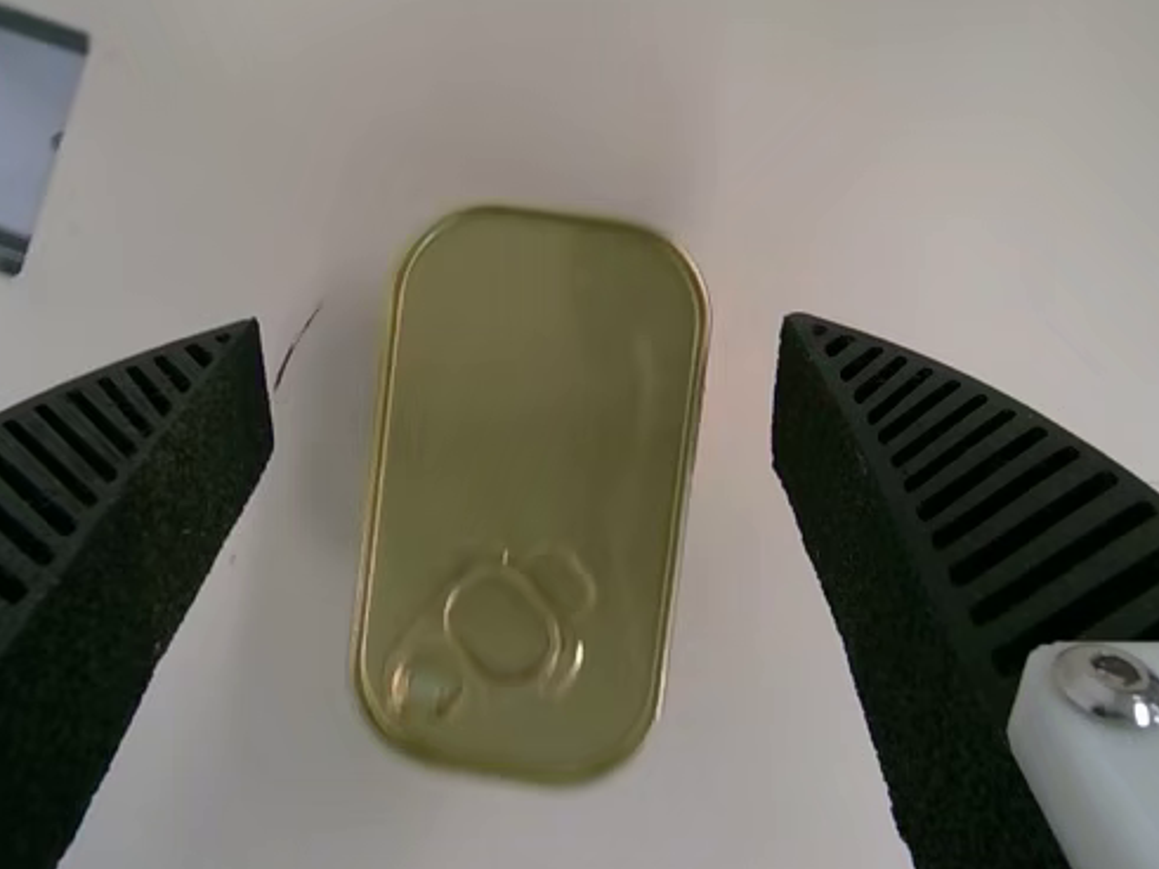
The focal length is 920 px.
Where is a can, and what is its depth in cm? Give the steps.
Position in the image: (537, 489)
Edges: (495, 773), (560, 213)
Span in pixels = √((560 − 495)² + (773 − 213)²) = 564 px
Physical span ≈ 12.7 cm
Depth = focal length × physical span ÷ span in pixels = 920 × 12.7 ÷ 564 = 20.7 cm
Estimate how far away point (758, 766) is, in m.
0.21
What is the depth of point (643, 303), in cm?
20.3
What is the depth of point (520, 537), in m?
0.20
